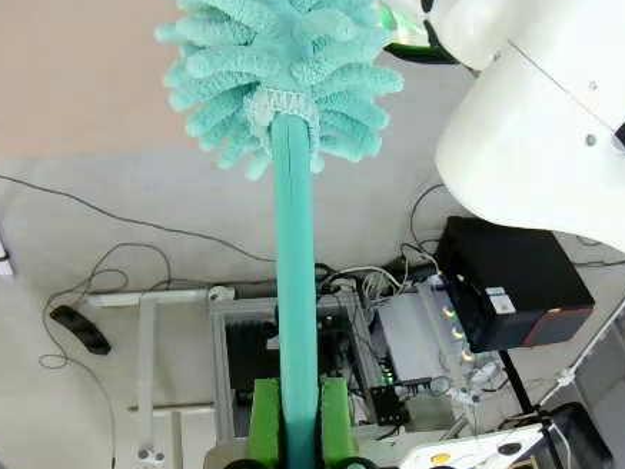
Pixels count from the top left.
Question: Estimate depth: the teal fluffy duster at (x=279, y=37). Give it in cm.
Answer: 12.6 centimeters

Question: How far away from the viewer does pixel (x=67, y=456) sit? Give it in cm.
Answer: 297.4 centimeters

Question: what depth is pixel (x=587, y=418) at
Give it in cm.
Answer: 180.1 centimeters

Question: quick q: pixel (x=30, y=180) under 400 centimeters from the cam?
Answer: Yes

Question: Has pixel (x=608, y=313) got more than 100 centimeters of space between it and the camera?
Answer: Yes

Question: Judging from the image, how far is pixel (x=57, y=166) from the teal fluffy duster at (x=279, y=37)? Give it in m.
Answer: 1.628 meters

